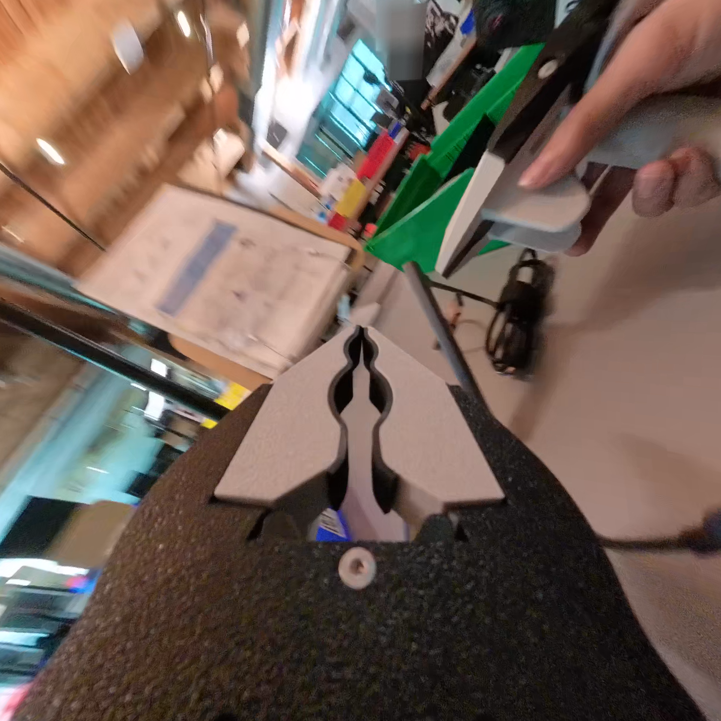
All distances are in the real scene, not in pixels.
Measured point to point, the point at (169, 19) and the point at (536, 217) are 216.5 inches apart.
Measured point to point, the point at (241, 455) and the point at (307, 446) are 0.6 inches apart.
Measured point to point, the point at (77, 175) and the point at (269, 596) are 203.2 inches apart.
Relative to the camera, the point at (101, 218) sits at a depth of 174.5 inches.
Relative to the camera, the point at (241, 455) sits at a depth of 2.9 inches.
